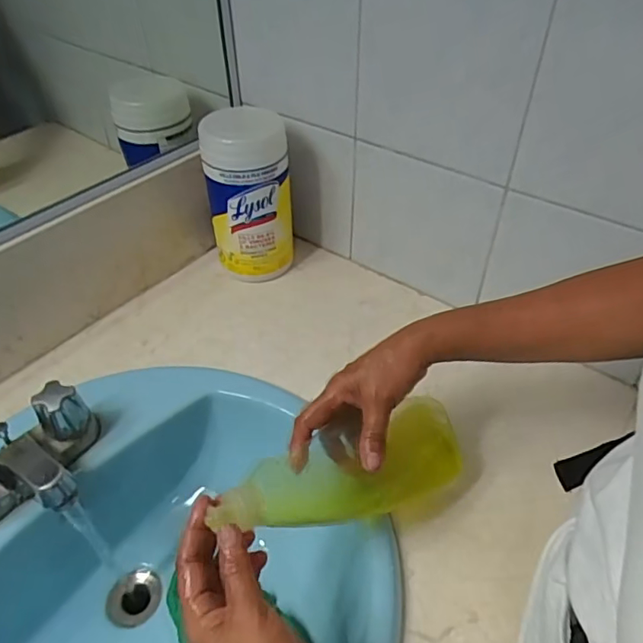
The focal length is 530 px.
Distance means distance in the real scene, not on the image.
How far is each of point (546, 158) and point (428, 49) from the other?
0.550ft

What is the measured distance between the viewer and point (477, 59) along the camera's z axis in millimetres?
524

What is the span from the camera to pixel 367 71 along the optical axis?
1.996ft

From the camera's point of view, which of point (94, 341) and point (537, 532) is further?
point (94, 341)

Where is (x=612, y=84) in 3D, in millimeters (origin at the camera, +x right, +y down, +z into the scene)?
(250, -203, 453)

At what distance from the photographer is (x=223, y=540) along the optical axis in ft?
1.16

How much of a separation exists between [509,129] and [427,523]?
399 millimetres

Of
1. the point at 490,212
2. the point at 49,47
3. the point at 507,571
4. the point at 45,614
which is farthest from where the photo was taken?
the point at 49,47

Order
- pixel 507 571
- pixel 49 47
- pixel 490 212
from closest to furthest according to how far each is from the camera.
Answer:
pixel 507 571 → pixel 490 212 → pixel 49 47

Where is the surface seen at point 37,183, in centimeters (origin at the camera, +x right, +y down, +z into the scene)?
(-56.8, -27.7, 105.7)

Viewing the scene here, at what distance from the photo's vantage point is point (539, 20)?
46.2 cm

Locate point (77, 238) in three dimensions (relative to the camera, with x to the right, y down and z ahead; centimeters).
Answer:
(-29.2, -9.9, 63.2)

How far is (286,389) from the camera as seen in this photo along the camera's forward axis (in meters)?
0.61

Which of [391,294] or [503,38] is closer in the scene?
[503,38]

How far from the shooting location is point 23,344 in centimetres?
64.2

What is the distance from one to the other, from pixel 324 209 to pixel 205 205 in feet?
0.58

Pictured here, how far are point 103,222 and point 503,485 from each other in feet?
1.79

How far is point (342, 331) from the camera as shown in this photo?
683 mm

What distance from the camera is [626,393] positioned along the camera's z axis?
0.60 metres

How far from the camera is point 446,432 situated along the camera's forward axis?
50.1 centimetres

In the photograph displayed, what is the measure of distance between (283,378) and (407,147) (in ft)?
1.02

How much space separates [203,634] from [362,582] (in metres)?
0.17

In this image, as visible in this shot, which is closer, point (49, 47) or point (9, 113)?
point (49, 47)
